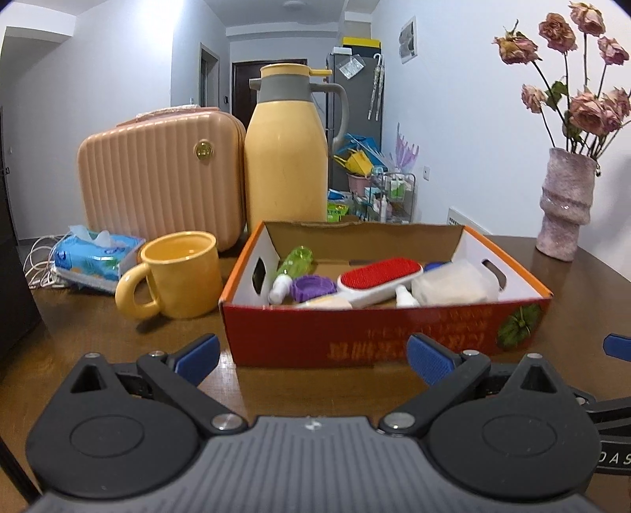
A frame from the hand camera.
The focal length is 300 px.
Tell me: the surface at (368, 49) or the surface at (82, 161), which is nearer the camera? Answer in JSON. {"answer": "surface at (82, 161)"}
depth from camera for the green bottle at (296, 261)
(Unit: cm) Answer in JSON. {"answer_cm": 40.2}
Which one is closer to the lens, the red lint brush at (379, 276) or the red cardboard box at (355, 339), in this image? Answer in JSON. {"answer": "red cardboard box"}
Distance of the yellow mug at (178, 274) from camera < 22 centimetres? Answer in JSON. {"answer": false}
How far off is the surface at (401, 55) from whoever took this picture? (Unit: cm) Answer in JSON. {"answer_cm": 186.7}
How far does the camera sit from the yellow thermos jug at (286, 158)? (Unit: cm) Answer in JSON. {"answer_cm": 41.8}
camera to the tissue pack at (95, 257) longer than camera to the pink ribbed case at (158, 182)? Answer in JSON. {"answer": false}
